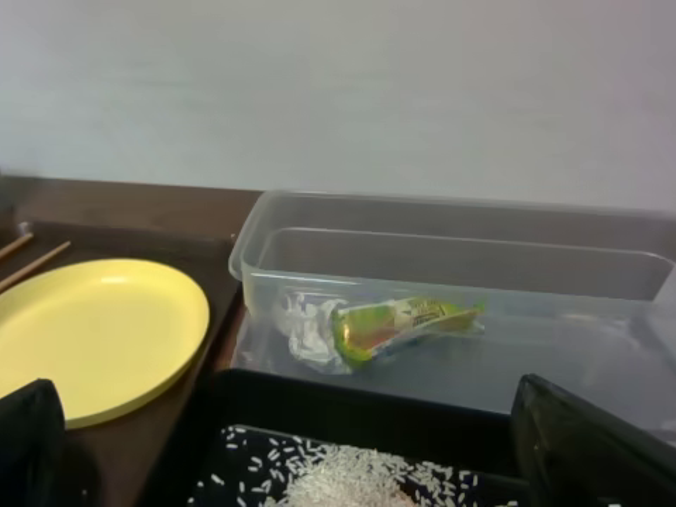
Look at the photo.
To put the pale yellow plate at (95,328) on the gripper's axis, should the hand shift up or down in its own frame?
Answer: down
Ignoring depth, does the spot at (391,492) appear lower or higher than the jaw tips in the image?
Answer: lower
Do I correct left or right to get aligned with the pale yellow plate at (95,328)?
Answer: left
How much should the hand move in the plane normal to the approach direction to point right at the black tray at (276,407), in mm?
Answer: 1 mm to the left; 131 mm down
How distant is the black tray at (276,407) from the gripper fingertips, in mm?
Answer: 193 mm
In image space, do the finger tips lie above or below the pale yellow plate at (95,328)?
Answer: below
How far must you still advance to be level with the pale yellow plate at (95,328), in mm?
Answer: 235 mm
